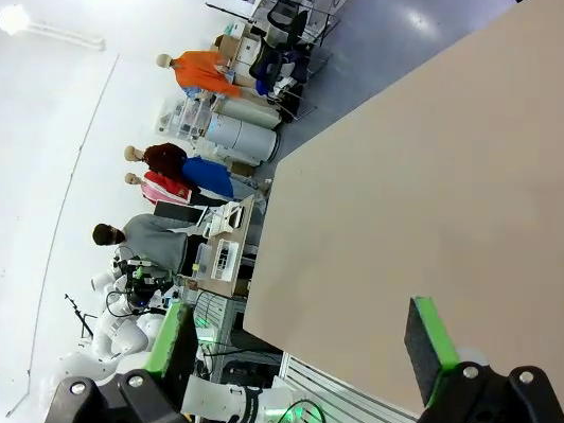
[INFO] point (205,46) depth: 423 cm.
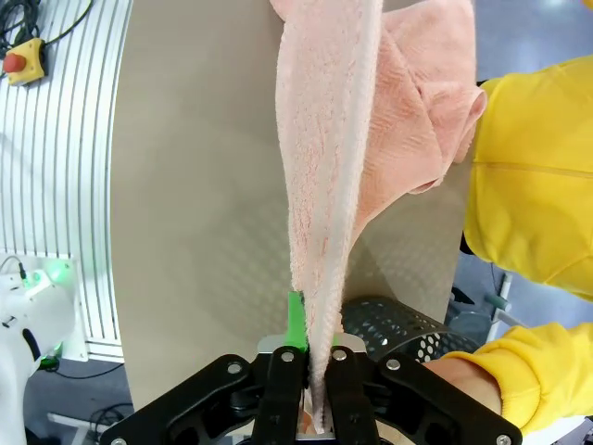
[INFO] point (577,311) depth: 205 cm.
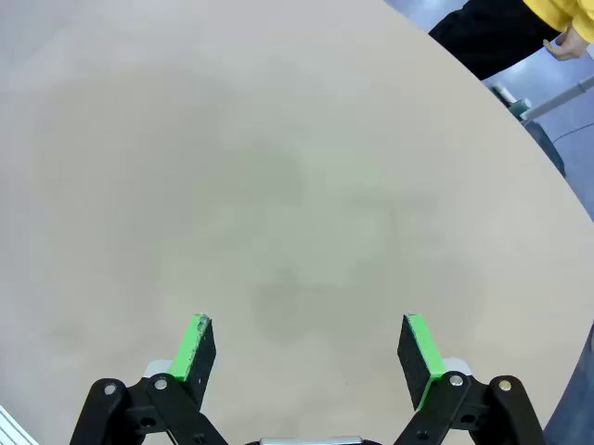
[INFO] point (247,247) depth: 25 cm.
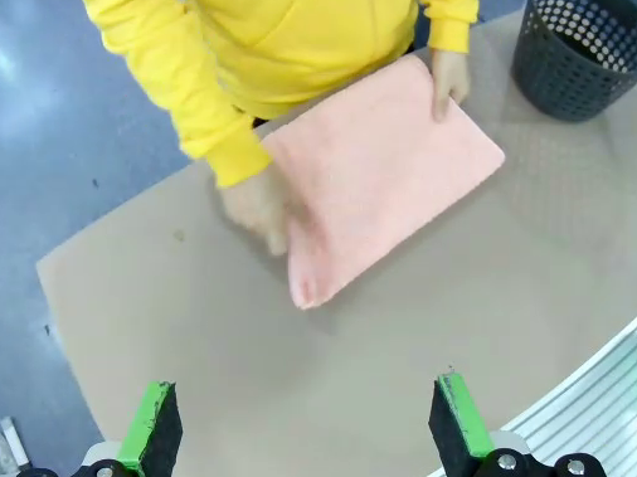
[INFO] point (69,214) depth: 166 cm.
